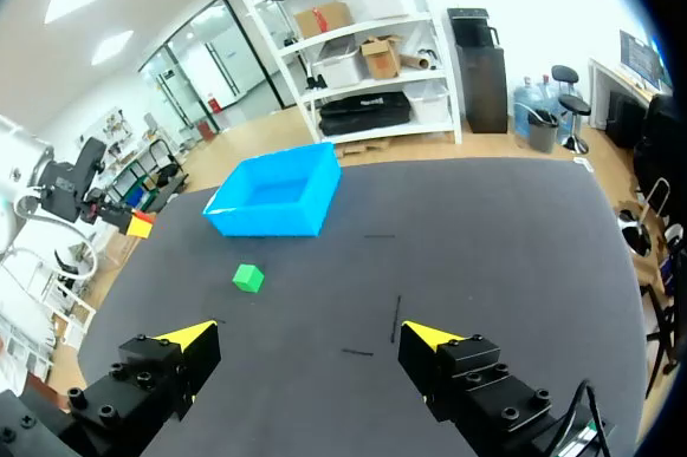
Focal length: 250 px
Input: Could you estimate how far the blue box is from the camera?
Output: 39.4cm.
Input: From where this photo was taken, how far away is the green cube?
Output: 35.3cm.
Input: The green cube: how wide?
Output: 4.5cm.
